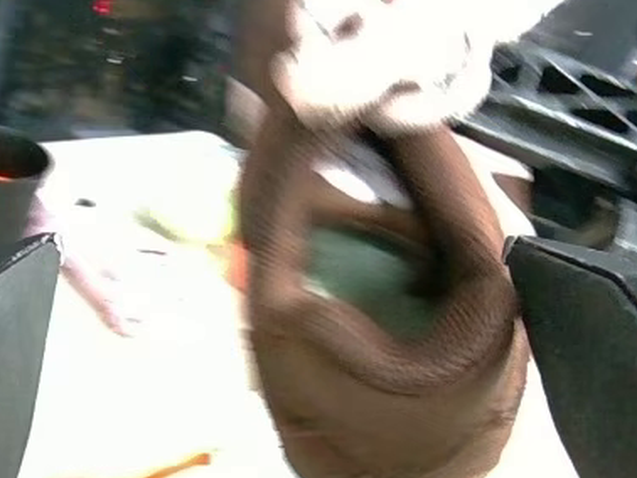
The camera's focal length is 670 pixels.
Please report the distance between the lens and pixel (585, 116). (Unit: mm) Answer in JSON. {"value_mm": 150}
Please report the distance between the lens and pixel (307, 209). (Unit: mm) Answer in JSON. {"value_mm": 112}
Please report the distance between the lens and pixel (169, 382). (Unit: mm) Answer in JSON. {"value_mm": 421}
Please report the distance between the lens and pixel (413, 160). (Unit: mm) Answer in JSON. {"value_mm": 115}
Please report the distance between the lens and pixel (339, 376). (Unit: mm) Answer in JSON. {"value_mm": 106}
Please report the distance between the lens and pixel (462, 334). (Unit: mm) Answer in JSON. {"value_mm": 105}
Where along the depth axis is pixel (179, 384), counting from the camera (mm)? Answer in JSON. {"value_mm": 423}
